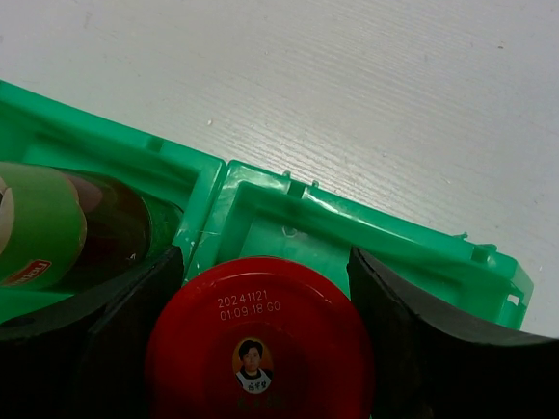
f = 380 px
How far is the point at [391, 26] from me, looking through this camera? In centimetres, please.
26.3
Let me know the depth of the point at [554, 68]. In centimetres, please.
25.7
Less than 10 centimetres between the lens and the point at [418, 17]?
no
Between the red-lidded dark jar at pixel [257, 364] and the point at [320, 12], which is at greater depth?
point at [320, 12]
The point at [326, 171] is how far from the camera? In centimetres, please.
25.4
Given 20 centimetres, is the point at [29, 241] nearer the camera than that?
yes
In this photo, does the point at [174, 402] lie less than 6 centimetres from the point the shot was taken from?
no
